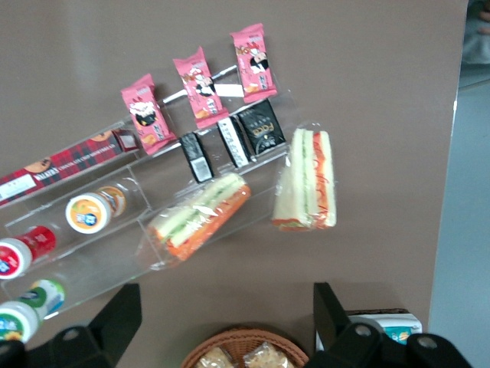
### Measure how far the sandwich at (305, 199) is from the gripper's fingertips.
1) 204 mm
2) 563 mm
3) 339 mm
1)

